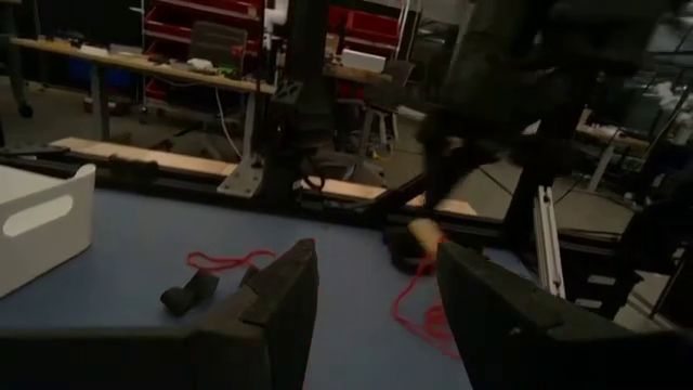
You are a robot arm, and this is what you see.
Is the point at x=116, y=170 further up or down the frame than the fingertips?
Up.

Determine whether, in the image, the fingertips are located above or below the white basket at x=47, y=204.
Below.

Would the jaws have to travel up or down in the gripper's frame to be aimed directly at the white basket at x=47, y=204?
Down.

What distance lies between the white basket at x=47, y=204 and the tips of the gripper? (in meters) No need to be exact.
Approximately 0.32 m.

